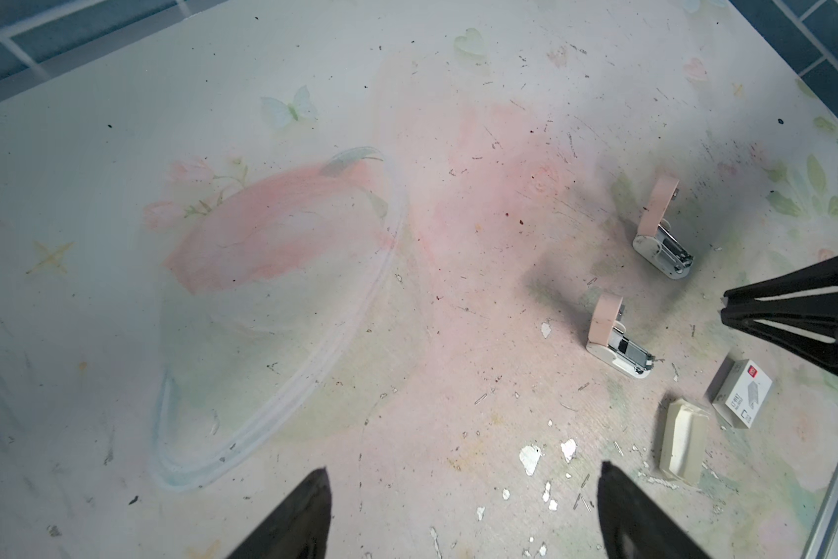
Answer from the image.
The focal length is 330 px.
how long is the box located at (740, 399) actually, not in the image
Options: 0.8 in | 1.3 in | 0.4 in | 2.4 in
2.4 in
